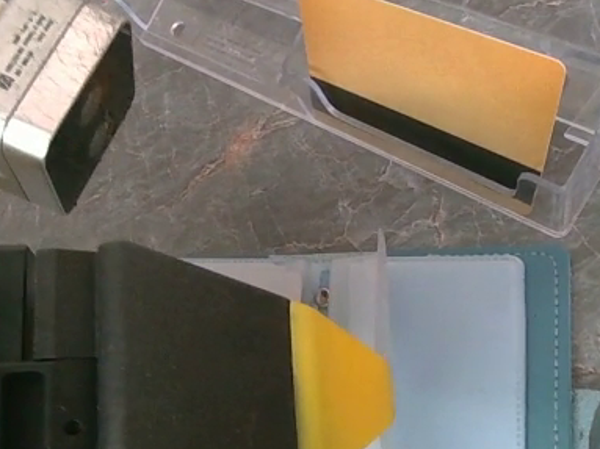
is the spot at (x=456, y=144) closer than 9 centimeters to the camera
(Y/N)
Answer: N
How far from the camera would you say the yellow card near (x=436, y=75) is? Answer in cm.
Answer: 17.7 centimeters from the camera.
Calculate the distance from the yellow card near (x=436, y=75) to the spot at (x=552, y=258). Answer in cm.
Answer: It's about 6.5 centimeters.
